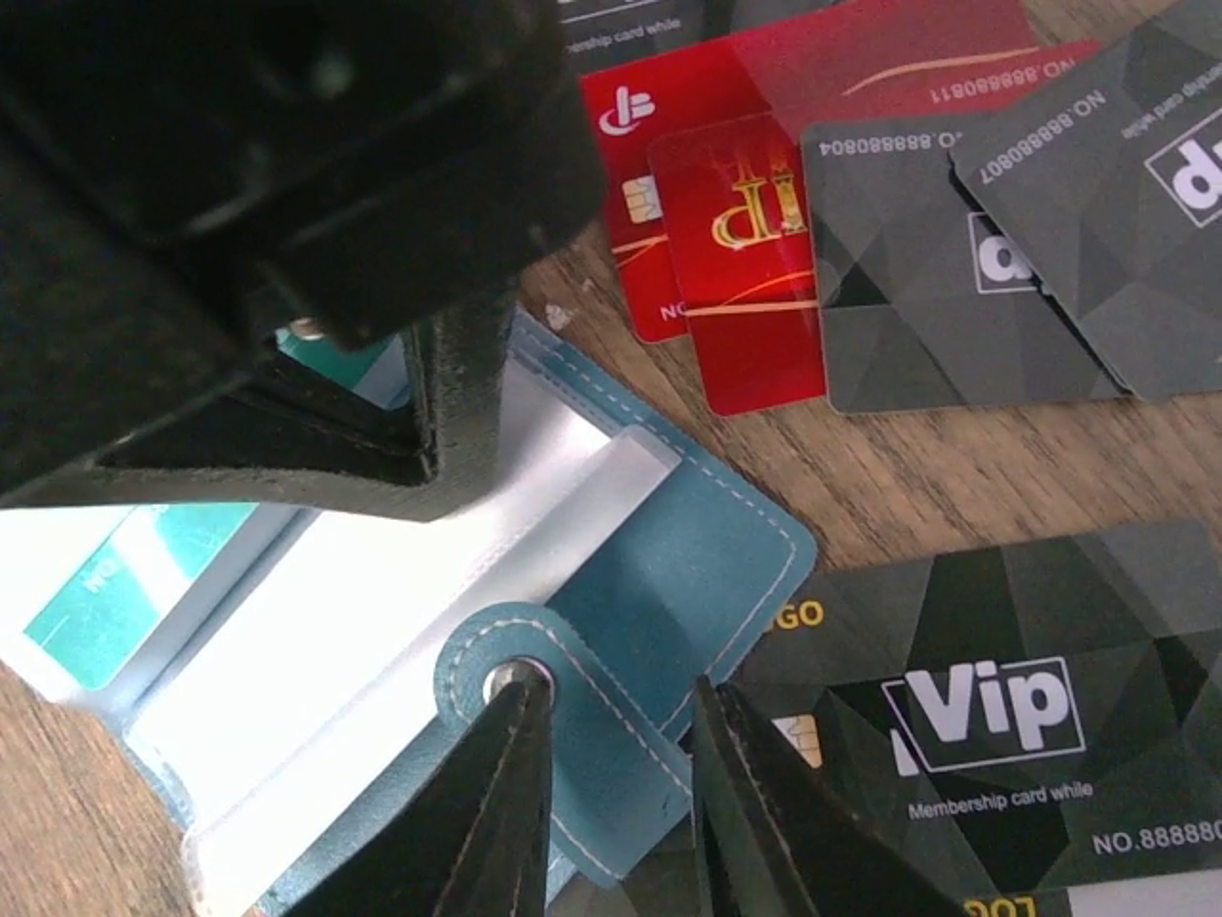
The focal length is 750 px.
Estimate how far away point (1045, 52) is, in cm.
13.6
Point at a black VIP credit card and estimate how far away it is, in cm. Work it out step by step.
Position in the image: (940, 319)
Opposite edges: (945, 117), (975, 404)
Size in the image = √((975 - 945)² + (404 - 117)²) = 289 px
Physical size ≈ 5.3 cm
Distance from the camera = focal length · physical size / size in the image = 750 · 5.3 / 289 = 13.8 cm
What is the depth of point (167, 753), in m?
0.13
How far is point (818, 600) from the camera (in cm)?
12.6
